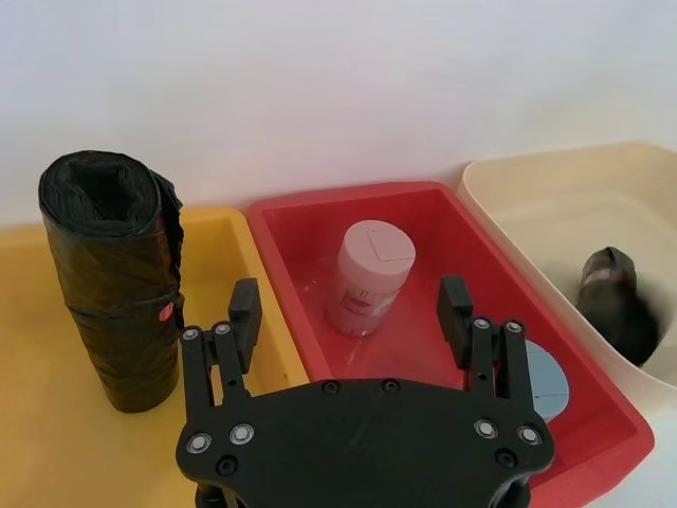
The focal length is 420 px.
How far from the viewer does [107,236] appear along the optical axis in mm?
141

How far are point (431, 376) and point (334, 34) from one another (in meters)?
0.25

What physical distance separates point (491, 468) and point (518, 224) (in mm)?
462

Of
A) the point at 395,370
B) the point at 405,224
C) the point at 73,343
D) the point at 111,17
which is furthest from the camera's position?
the point at 405,224

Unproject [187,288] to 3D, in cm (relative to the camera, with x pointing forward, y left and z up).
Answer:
(31.9, 11.5, -2.5)

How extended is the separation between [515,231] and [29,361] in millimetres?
485

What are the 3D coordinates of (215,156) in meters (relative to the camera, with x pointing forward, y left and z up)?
(0.260, 0.076, 0.062)

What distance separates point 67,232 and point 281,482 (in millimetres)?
106

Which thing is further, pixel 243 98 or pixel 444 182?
pixel 444 182

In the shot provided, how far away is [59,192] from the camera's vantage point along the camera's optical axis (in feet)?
0.47

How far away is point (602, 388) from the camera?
265mm

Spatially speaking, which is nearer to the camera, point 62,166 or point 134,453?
point 62,166

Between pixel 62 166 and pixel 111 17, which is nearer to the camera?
pixel 62 166

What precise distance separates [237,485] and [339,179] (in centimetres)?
26.6

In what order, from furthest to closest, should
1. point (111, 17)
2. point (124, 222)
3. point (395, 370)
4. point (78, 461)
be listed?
point (395, 370) > point (78, 461) > point (111, 17) > point (124, 222)

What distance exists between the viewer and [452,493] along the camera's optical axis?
0.09m

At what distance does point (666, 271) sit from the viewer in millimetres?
517

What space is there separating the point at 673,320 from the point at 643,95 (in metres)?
0.26

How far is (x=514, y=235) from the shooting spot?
1.633 ft

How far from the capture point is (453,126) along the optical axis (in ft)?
1.18

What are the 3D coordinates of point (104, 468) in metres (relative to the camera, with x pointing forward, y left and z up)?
(0.229, 0.130, -0.118)

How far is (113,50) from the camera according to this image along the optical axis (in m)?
0.20

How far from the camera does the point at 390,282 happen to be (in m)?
0.28
